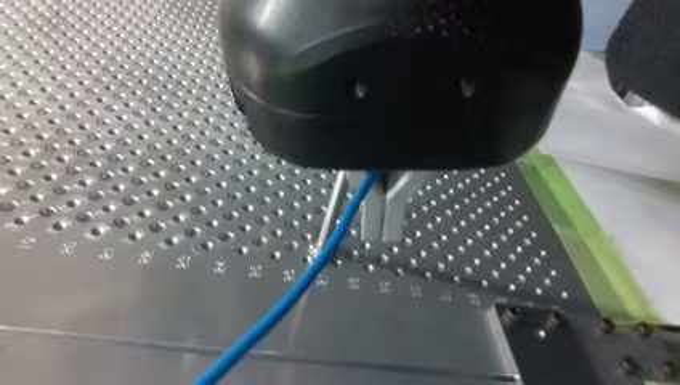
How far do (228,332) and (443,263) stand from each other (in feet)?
0.500

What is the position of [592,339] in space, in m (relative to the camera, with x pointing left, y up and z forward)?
(-0.157, -0.084, 0.311)

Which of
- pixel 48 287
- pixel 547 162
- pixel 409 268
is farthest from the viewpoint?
pixel 547 162

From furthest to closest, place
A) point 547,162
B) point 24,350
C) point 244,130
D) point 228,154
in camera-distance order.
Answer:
point 547,162
point 244,130
point 228,154
point 24,350

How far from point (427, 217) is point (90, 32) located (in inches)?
13.88

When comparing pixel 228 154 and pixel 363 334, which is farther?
pixel 228 154

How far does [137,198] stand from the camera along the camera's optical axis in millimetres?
305

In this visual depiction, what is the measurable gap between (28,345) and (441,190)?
296 mm

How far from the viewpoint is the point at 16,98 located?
13.78 inches

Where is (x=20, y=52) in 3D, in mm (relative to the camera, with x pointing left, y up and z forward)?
(266, 127, 397)

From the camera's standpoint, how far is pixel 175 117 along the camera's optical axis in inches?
15.03

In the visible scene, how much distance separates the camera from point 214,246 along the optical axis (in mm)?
290

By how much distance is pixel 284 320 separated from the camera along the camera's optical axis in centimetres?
26.3

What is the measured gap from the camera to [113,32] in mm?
463

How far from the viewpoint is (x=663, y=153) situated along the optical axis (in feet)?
2.009

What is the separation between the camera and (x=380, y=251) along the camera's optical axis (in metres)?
0.324

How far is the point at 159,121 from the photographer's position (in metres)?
0.374

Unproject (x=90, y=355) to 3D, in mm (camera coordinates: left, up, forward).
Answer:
(115, -67, 221)

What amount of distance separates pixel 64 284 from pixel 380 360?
166 millimetres

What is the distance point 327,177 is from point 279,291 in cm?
12.1

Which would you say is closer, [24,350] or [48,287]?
[24,350]

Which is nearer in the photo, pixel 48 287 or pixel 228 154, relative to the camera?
pixel 48 287

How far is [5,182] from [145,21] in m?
0.275
